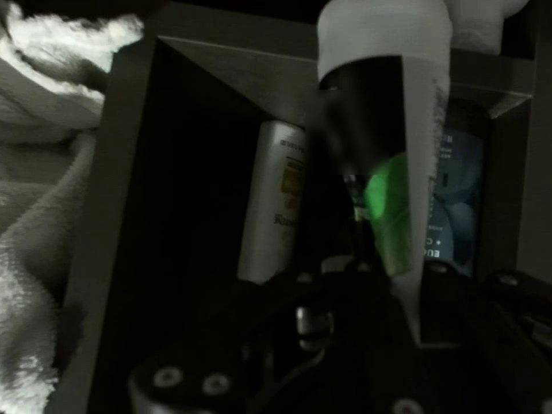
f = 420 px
**Question:** How far is the blue-labelled bottle at (459, 190) from me, looking through this camera?
**Answer:** roughly 211 millimetres

**Question:** Does the camera see the spot at (104, 144) from a shorter distance than the slim white bottle at (273, 202)? Yes or no?
**Answer:** yes

**Question:** For the log: distance between the blue-labelled bottle at (459, 190) and the spot at (470, 227)?
**Answer:** roughly 21 millimetres

**Question:** The white tube at (397, 184): more than 300 millimetres from the lens or not? Yes or no?
**Answer:** no

**Question:** Please tell me the depth of the spot at (470, 227) as seen from the camera.
**Answer:** roughly 215 millimetres

**Question:** Tell me the distance from the viewpoint to the spot at (545, 254).
**Answer:** roughly 189 millimetres

